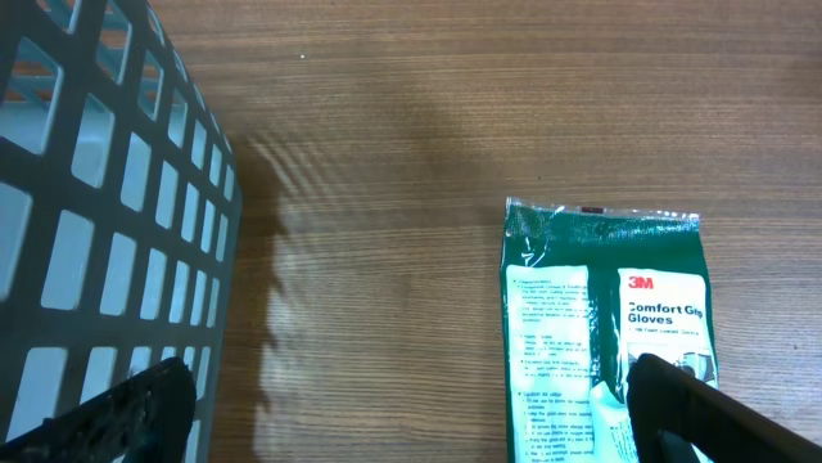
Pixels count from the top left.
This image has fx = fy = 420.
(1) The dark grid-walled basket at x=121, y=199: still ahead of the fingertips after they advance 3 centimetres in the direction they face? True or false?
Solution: True
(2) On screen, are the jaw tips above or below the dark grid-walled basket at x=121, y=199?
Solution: Below
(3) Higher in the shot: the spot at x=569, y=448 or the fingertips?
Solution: The fingertips
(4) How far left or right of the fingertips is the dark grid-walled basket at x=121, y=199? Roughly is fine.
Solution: Left 10 centimetres
